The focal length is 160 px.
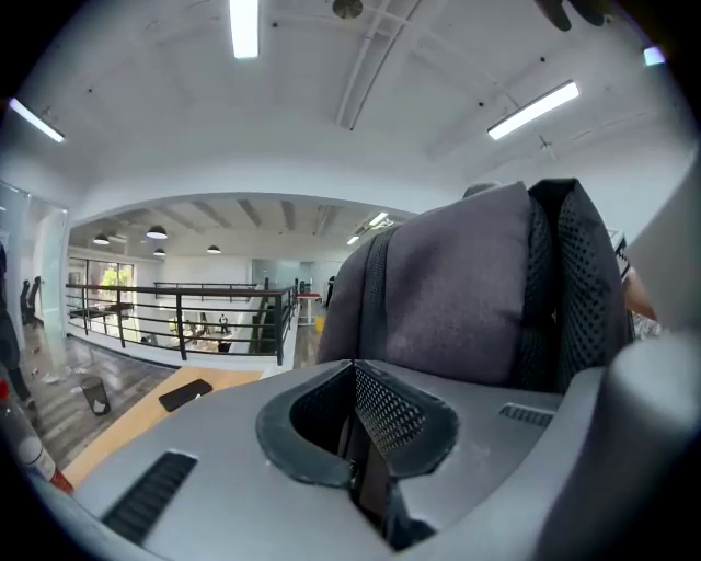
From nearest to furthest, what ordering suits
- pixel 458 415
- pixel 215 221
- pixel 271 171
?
pixel 458 415
pixel 271 171
pixel 215 221

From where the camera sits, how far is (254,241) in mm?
4548

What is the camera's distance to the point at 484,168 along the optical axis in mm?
2239

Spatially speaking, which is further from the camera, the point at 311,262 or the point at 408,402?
the point at 311,262

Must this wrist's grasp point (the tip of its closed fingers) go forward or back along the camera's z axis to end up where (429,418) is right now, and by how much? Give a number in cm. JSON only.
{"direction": "back", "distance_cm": 6.1}

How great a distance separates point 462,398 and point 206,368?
0.801 m

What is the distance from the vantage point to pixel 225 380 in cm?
43.7

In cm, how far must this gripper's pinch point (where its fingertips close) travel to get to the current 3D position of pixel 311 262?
512.0

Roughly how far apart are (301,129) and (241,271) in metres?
4.321

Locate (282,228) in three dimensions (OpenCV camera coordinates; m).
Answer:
(-2.137, -1.592, 4.737)

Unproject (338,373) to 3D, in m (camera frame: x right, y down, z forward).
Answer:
(-0.008, 0.054, 0.089)

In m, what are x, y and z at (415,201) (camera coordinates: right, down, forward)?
(0.986, -1.228, 2.330)

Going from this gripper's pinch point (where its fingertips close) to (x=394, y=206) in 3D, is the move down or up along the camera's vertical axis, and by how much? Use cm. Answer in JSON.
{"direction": "up", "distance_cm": 111.7}

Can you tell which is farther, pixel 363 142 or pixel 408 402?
pixel 363 142

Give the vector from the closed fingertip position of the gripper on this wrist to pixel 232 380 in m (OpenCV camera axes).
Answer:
(-0.418, 0.293, 0.337)

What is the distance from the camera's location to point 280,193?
1792 millimetres

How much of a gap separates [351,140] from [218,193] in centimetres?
193.7

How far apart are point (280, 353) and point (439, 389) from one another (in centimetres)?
209.9

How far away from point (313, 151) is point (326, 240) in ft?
10.826

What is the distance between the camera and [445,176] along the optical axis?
2.498 meters

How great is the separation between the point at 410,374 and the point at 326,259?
518.5cm

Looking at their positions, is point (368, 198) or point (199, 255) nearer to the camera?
point (368, 198)

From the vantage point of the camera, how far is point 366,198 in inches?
82.89

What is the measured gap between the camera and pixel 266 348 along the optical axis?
205.8 cm

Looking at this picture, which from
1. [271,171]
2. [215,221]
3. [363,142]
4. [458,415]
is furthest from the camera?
[215,221]

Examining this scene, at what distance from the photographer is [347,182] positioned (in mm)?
2028

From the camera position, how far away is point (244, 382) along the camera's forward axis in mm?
446
